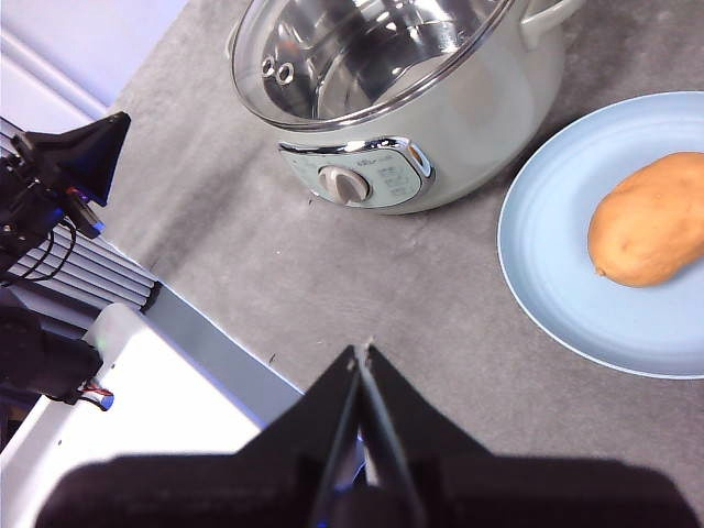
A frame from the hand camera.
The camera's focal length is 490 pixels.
Okay, the spot at pixel (524, 76) versus the spot at pixel (334, 311): which one's closer to the camera?
A: the spot at pixel (334, 311) B: the spot at pixel (524, 76)
B
Along the viewing direction, how far away is the spot at pixel (561, 263)?
A: 0.181 m B: 0.684 m C: 0.352 m
C
camera to the spot at pixel (530, 396) distance pls
A: 0.331 m B: 0.205 m
A
When you look at this picture and think about how far things are from the camera, which would you say is nearer, the spot at pixel (200, 108) or the spot at pixel (45, 431)?
A: the spot at pixel (200, 108) B: the spot at pixel (45, 431)
B
Give me the depth of the spot at pixel (208, 437).
A: 0.611 m B: 0.433 m
B
